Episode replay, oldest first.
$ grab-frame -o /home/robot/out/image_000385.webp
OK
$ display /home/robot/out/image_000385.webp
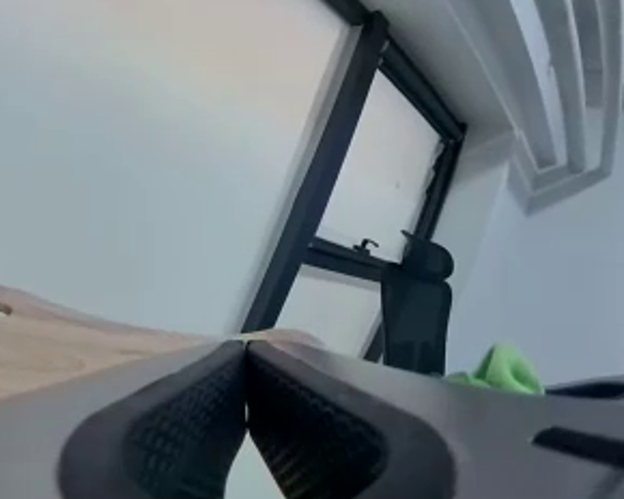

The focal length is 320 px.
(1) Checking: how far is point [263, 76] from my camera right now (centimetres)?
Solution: By my estimate, point [263, 76] is 84.6 centimeters from the camera.
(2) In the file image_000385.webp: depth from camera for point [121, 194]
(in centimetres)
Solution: Relative to the camera, point [121, 194] sits at a depth of 70.0 centimeters.
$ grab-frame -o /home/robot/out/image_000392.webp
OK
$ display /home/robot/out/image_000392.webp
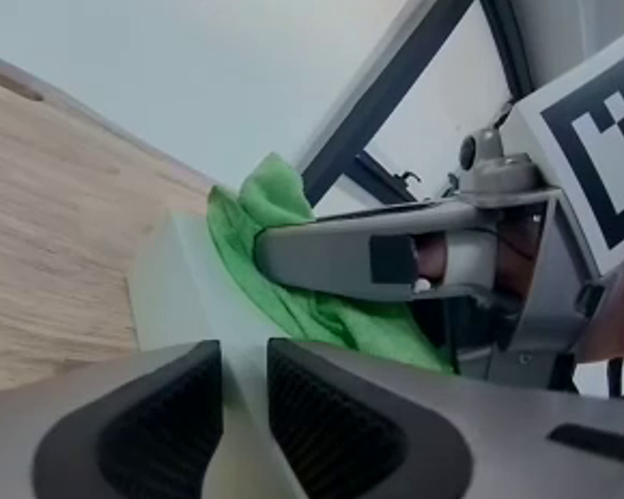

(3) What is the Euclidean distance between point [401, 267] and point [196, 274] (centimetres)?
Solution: Straight-line distance, point [401, 267] to point [196, 274]: 8.4 centimeters.
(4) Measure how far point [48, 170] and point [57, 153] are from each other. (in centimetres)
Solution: From point [48, 170] to point [57, 153] it is 3.3 centimeters.
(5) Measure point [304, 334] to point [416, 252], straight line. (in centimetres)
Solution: The direct distance between point [304, 334] and point [416, 252] works out to 6.2 centimeters.
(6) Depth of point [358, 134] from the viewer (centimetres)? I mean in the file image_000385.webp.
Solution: The z-distance from the camera to point [358, 134] is 115.4 centimeters.
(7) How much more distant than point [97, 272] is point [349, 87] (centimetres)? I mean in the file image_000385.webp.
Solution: Behind point [97, 272], at a greater camera distance, sits point [349, 87], by 26.9 centimeters.
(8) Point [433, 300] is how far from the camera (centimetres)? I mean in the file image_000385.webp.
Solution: By my estimate, point [433, 300] is 138.1 centimeters from the camera.
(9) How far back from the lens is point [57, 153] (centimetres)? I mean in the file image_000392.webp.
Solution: From where the picture was taken, point [57, 153] is about 19.8 centimeters away.
